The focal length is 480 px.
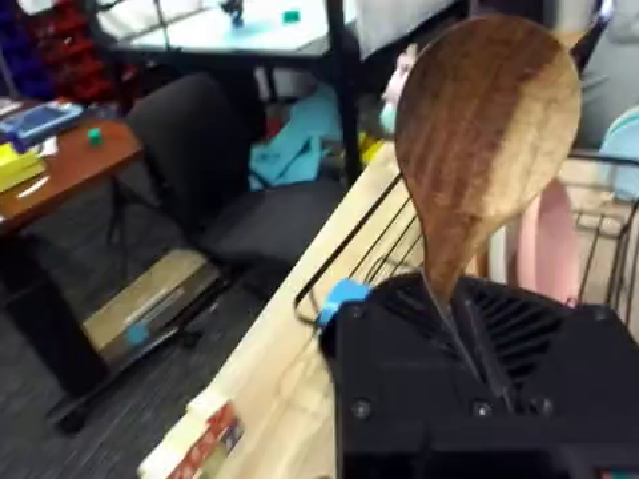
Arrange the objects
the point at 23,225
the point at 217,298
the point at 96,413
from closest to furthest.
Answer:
the point at 23,225
the point at 96,413
the point at 217,298

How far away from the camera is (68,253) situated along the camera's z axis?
2.569 metres

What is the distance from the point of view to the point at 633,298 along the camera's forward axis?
551 mm

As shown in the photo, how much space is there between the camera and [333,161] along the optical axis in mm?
2121

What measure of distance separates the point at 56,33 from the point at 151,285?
2.307 metres

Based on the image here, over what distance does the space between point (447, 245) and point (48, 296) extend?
4.890 ft

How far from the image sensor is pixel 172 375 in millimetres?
1736

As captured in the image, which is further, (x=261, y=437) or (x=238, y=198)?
(x=238, y=198)

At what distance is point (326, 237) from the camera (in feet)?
2.460

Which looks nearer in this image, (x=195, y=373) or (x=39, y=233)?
(x=195, y=373)

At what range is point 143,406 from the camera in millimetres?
1649

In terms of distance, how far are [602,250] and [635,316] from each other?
0.112 m

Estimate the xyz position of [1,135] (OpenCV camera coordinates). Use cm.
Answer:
(-112.3, -36.9, 174.2)

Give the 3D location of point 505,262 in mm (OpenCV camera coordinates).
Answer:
(165, 21, 427)

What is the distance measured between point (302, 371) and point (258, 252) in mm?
947

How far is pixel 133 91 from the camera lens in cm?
265.9

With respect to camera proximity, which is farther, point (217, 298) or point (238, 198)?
point (217, 298)

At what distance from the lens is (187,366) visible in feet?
5.768

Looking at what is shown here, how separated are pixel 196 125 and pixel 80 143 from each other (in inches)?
15.47

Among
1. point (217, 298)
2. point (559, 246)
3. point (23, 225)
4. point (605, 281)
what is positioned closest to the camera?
point (559, 246)

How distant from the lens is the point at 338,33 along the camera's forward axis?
147.6cm

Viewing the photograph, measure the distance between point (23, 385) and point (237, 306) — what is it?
839 mm

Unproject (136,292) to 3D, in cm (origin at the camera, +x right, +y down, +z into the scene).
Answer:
(-73.7, 21.2, 196.8)
